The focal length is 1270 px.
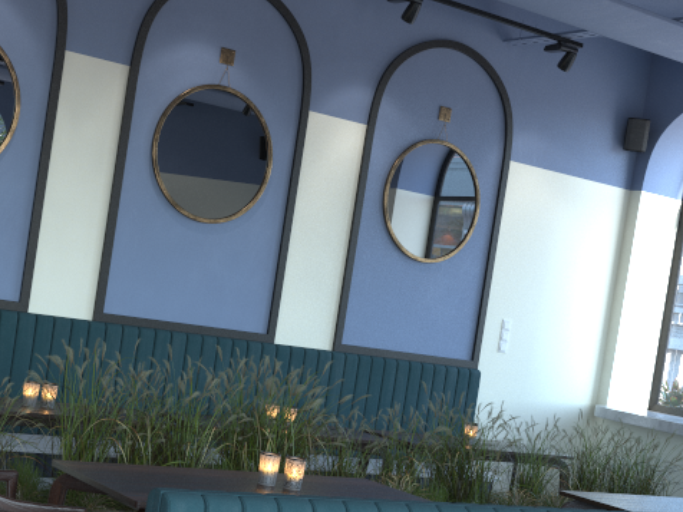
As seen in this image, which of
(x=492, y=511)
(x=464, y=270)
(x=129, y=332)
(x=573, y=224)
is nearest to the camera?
(x=492, y=511)

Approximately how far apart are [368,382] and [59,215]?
2488 mm

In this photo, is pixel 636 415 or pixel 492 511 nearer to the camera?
pixel 492 511

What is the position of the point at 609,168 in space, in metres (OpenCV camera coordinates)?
(2.04, -0.66, 9.97)

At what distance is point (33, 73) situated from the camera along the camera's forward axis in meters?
7.23

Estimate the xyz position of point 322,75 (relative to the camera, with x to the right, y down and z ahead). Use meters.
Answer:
(-0.13, -1.17, 8.38)

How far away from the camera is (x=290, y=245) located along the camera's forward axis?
8.31 meters

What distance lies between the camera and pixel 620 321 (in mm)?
10008

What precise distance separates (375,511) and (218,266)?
4.71 meters

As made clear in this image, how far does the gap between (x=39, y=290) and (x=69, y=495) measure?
2.54 m

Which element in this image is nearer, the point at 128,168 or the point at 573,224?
the point at 128,168

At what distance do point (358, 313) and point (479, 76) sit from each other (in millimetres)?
1925

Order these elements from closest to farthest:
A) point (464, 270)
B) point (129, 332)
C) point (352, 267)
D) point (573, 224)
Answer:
point (129, 332) < point (352, 267) < point (464, 270) < point (573, 224)

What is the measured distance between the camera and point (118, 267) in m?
7.60

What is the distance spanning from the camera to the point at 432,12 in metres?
8.88

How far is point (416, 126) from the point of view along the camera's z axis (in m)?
8.86

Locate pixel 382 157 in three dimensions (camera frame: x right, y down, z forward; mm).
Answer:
(272, -666, 8704)

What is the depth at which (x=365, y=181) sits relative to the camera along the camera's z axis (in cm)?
860

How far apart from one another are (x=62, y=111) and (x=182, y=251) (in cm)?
115

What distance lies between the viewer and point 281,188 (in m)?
8.25

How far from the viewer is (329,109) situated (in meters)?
8.43

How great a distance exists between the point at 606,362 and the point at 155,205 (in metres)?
4.11
